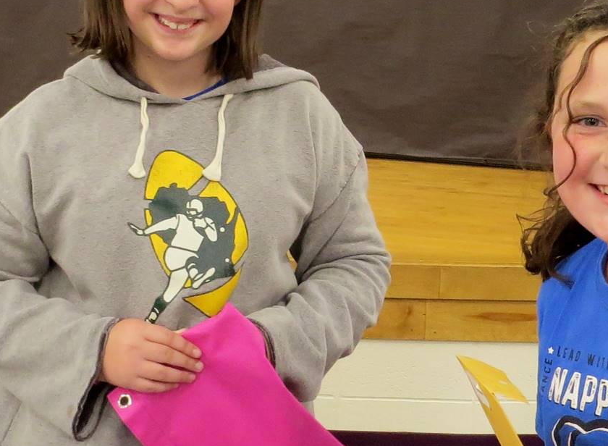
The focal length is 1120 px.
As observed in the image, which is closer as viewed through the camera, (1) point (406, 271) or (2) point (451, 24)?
(1) point (406, 271)

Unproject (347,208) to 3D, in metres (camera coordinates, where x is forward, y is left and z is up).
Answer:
(1.44, -0.06, 0.02)

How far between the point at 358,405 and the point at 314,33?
2.09 m

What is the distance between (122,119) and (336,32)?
3.33 m

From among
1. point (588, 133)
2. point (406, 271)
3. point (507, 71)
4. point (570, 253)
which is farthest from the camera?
point (507, 71)

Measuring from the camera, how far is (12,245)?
1.31 metres

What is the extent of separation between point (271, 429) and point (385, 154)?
3.44 m

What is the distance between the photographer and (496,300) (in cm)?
288

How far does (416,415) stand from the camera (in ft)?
9.75

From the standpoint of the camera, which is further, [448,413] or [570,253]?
[448,413]

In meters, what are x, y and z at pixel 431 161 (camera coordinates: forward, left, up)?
(4.58, -0.53, 0.25)

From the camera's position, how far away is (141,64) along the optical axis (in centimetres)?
140

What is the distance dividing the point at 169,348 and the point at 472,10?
3.45 meters

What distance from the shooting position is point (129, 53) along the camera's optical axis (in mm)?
1388

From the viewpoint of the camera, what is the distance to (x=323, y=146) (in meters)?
1.40

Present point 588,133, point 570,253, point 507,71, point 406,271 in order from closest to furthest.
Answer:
1. point 588,133
2. point 570,253
3. point 406,271
4. point 507,71

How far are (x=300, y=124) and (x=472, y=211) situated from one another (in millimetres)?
2280

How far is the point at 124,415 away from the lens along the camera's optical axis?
122 cm

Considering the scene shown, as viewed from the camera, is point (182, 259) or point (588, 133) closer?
point (588, 133)

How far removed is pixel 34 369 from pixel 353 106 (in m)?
3.46

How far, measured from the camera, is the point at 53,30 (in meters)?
4.96

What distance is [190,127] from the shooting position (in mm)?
1352

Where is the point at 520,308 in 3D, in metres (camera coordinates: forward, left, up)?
(2.89, -0.57, -0.22)
